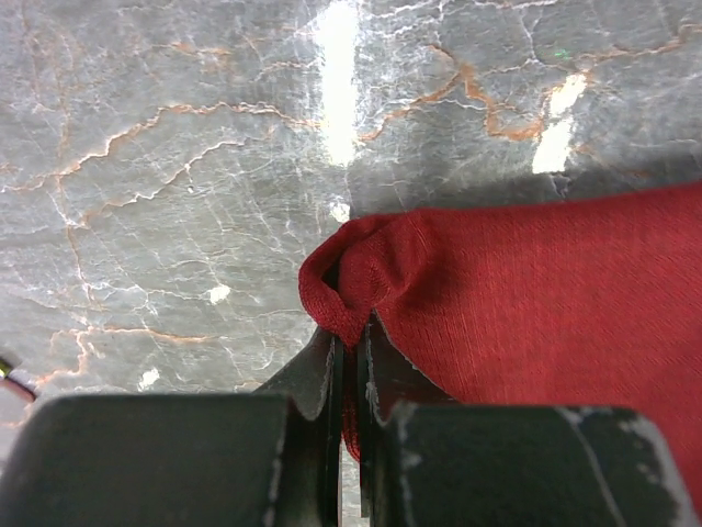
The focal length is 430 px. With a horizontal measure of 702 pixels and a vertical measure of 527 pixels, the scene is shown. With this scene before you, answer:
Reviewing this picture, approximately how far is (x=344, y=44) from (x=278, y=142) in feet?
0.127

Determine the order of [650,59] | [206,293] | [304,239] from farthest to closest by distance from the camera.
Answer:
1. [206,293]
2. [304,239]
3. [650,59]

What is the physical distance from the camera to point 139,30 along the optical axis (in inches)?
5.28

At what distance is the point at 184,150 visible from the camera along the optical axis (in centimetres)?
15.5

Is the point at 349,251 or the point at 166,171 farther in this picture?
the point at 166,171

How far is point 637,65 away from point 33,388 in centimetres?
35.1

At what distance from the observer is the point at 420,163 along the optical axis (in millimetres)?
140

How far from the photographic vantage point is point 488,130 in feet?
0.426

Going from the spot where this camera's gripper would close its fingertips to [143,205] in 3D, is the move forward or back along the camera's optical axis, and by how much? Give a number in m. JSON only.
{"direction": "forward", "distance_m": 0.024}

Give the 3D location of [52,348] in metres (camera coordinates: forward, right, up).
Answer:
(0.244, -0.175, -0.048)

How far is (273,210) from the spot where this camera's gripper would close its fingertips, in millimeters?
51

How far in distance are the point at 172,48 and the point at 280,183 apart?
0.176ft

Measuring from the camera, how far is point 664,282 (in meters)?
0.134

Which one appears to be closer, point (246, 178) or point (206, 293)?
point (246, 178)

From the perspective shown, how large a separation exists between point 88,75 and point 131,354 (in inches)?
5.70

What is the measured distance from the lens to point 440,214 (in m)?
0.140

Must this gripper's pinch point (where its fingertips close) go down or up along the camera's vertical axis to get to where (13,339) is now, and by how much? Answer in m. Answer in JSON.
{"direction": "down", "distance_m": 0.024}

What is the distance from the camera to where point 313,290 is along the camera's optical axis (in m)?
0.130

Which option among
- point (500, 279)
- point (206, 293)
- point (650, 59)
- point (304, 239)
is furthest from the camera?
point (206, 293)

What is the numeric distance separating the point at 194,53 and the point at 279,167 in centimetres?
4.4

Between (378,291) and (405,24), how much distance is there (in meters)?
0.079

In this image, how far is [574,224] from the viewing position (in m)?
0.129

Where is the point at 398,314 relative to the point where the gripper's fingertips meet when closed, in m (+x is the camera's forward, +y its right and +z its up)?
(0.005, 0.017, 0.001)

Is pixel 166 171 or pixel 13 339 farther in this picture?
pixel 13 339

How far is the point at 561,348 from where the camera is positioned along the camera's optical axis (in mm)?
155

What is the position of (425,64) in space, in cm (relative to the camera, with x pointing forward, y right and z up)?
(12.4, 2.0, 5.8)

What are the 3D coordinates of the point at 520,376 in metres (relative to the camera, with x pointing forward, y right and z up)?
(0.164, 0.063, -0.042)
